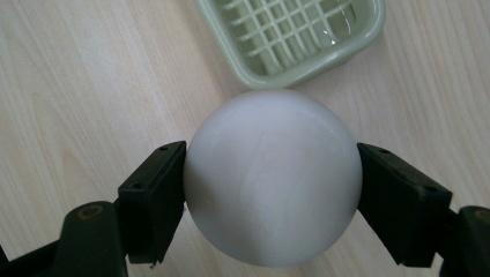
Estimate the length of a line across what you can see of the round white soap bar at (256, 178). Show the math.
Actual span ~ 5.5 cm
Edge pixels: (184, 178), (361, 178)
Span in pixels = 361 - 184 = 177 px
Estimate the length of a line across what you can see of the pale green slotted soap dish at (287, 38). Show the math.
Actual span ~ 7.6 cm
Edge pixels: (220, 44), (368, 44)
Span in pixels = 368 - 220 = 148 px
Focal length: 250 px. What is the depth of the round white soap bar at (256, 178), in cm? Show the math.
Distance = focal length * actual span / span in pixels = 250 * 5.5 / 177 = 7.8 cm
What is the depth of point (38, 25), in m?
0.16
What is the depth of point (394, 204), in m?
0.07
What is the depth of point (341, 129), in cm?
7.4
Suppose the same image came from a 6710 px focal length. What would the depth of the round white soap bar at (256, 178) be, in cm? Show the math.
Distance = focal length * actual span / span in pixels = 6710 * 5.5 / 177 = 208.5 cm
